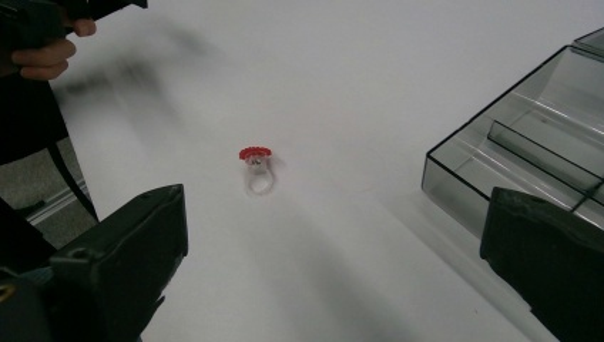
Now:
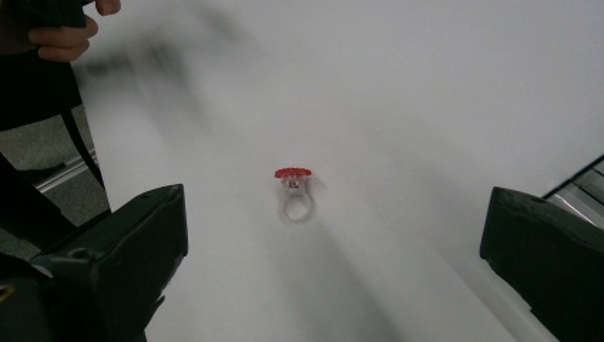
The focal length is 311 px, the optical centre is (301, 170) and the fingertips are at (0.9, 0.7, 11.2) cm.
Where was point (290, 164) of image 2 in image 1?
[252, 144]
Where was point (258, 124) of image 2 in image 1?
[225, 119]
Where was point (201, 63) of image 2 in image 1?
[174, 75]
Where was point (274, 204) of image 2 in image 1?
[240, 182]
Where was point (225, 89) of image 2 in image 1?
[196, 94]
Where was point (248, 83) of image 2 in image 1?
[216, 87]
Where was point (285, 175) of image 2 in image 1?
[248, 156]
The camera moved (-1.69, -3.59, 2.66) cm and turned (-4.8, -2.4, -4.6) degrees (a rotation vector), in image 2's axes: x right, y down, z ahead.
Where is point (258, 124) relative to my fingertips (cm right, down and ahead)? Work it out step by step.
Match in image 1: (225, 119)
Lens distortion: small
Without the rotation = (225, 119) rotated by (4.8, 2.4, 4.6) degrees = (243, 87)
Disparity in y = 87 − 124 = -37 px
Pixels from centre = 87 − 170 = -83 px
Depth = (focal length × move down − pixels from centre × move ahead) ÷ disparity = (311 × (-3.59) − (-83) × 2.66) ÷ (-37) = (-1116.49 − (-220.78)) ÷ (-37) = -895.71 ÷ (-37) = 24.2 cm
Right of the camera = (x − centre x) × depth ÷ focal length = (258 − 301) × 24.2 ÷ 311 = -3.3 cm
Down from the camera = (y − centre y) × depth ÷ focal length = (124 − 170) × 24.2 ÷ 311 = -3.6 cm
From the fingertips = (right, down, depth) − fingertips = (-3.3, -3.6, 24.2) − (0.9, 0.7, 11.2) = (-4.2, -4.3, 13.0) cm
Would closing now pinch that exact spot? no
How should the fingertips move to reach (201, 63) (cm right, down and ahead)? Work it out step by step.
Match in image 1: (174, 75)
Lens distortion: small
Without the rotation = (174, 75) rotated by (4.8, 2.4, 4.6) degrees = (194, 38)
Disparity in y = 38 − 63 = -25 px
Pixels from centre = 38 − 170 = -132 px
Depth = (focal length × move down − pixels from centre × move ahead) ÷ disparity = (311 × (-3.59) − (-132) × 2.66) ÷ (-25) = (-1116.49 − (-351.12)) ÷ (-25) = -765.37 ÷ (-25) = 30.6 cm
Right of the camera = (x − centre x) × depth ÷ focal length = (201 − 301) × 30.6 ÷ 311 = -9.8 cm
Down from the camera = (y − centre y) × depth ÷ focal length = (63 − 170) × 30.6 ÷ 311 = -10.5 cm
From the fingertips = (right, down, depth) − fingertips = (-9.8, -10.5, 30.6) − (0.9, 0.7, 11.2) = (-10.7, -11.2, 19.4) cm
Would closing now pinch that exact spot? no
